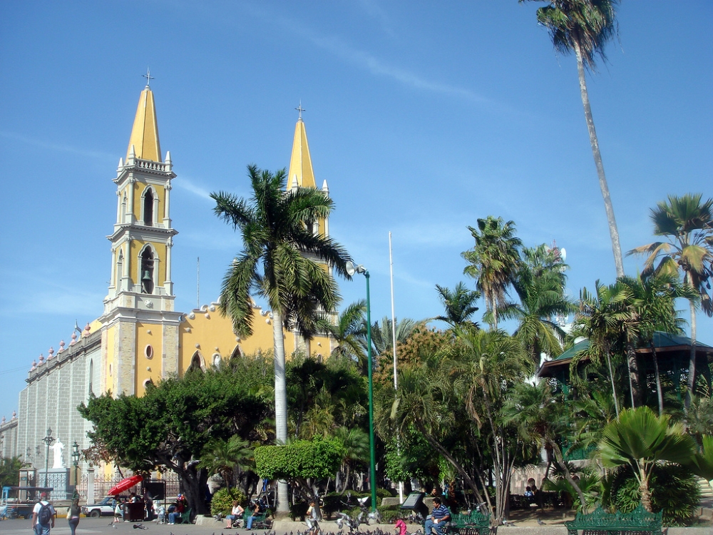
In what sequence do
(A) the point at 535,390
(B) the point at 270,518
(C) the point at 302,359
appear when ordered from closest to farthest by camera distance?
1. (A) the point at 535,390
2. (B) the point at 270,518
3. (C) the point at 302,359

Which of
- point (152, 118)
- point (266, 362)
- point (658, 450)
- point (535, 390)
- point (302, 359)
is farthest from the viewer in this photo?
point (152, 118)

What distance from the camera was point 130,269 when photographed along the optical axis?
46906mm

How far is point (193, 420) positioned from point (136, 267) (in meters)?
18.9

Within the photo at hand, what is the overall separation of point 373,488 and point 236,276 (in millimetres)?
8234

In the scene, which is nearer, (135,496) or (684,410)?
(684,410)

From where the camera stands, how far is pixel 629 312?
68.4 ft

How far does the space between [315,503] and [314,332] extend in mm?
6539

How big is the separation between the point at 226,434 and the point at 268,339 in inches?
840

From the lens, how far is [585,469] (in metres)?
20.9

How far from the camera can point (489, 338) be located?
21781mm

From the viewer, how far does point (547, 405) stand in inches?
810

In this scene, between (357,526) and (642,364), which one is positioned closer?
(357,526)

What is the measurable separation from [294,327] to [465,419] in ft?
29.7

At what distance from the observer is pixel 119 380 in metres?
44.7

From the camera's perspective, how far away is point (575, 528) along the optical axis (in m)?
16.2

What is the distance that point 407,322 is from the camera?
127 feet

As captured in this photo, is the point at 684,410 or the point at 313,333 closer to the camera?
the point at 684,410

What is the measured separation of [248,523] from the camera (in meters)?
23.6

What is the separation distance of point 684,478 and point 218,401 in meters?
18.6

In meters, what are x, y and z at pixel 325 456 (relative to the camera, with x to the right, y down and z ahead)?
(-0.93, 5.66, 23.30)

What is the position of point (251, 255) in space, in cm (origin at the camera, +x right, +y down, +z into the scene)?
(-355, -40, 2623)

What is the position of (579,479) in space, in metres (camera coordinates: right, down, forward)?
(6.12, 5.83, 21.34)
